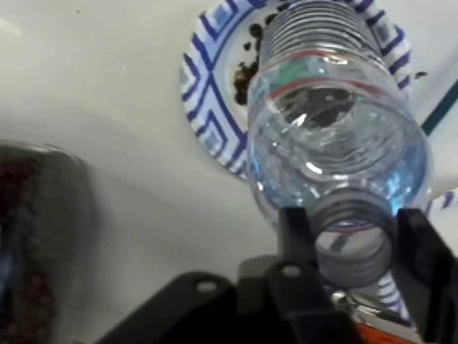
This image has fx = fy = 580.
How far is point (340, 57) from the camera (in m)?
0.22
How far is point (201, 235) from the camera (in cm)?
48.0
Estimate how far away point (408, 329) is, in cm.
49.7
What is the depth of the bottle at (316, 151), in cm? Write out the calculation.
Real span ≈ 6.1 cm
Edge pixels: (252, 186), (407, 104)
Span in the image = sqrt((407 - 252)^2 + (186 - 104)^2) = 175 px
Depth = focal length * real span / span in the image = 580 * 6.1 / 175 = 20.2 cm
